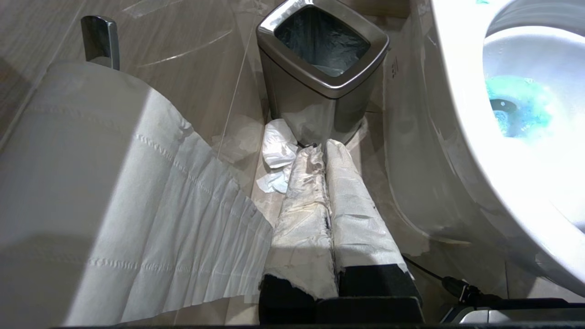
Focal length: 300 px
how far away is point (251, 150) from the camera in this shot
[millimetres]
Roughly 680 mm.

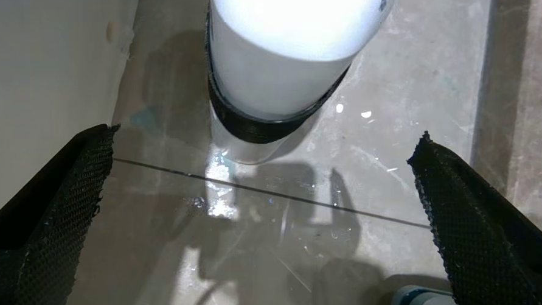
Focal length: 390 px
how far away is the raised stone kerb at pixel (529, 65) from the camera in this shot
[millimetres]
Roughly 343 mm.

